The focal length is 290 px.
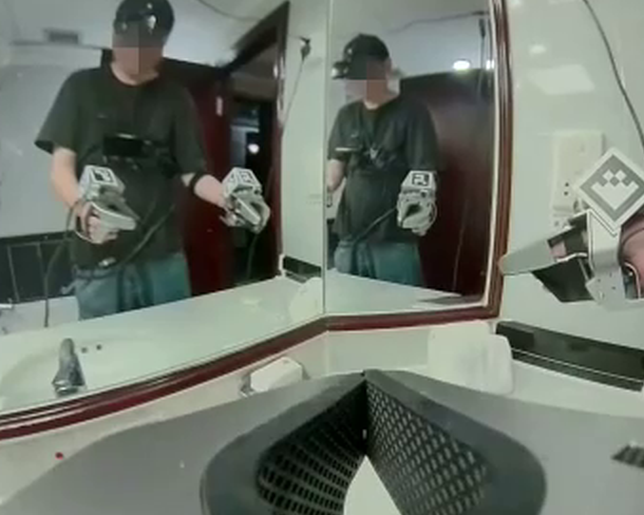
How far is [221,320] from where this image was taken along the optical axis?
2.743 ft

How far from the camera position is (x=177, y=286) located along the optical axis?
99.1cm

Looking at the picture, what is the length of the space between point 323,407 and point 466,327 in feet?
1.74

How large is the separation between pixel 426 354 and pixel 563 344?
288 millimetres

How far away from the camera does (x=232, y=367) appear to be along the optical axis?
434 mm

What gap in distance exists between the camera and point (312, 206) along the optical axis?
0.99 meters

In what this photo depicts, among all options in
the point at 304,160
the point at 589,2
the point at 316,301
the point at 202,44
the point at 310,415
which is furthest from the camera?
the point at 202,44

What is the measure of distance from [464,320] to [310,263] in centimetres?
61.6

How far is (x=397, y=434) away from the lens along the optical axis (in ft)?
0.28

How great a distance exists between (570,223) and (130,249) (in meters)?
1.08

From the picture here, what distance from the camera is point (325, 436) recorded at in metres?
0.09

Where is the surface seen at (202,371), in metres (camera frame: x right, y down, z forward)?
(-0.177, 0.169, 0.405)

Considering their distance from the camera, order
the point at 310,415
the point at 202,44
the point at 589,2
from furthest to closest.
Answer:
the point at 202,44
the point at 589,2
the point at 310,415

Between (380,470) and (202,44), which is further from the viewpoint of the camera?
(202,44)

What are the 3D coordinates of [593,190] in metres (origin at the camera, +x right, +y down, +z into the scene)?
(0.263, -0.060, 0.201)

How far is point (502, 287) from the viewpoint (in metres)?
0.55

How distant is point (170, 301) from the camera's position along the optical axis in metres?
0.99

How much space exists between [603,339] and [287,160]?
109.9 cm

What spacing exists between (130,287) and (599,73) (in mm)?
1354

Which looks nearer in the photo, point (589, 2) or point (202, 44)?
point (589, 2)

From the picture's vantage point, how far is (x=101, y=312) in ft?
2.77

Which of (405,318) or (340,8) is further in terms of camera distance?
(340,8)

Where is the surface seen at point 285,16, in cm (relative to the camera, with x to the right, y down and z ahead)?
(-18.0, -99.2, 95.4)
